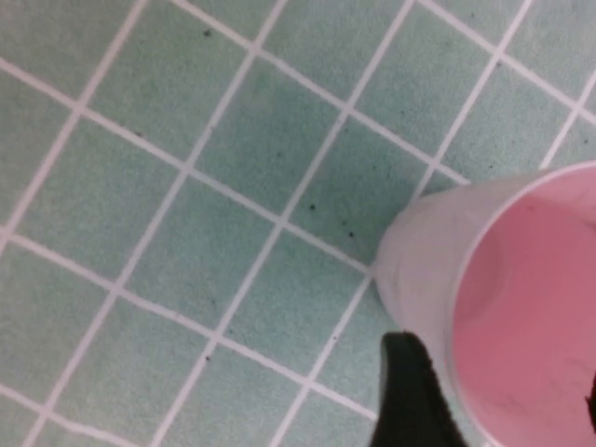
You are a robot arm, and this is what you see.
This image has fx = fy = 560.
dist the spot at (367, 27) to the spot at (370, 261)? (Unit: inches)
3.4 inches.
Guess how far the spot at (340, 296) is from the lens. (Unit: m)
0.214 meters.
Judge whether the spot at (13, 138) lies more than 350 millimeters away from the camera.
Nope.
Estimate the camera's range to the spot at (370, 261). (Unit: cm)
21.6 centimeters.
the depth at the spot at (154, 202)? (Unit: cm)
19.7 centimeters.
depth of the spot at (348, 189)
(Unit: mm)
212 millimeters.
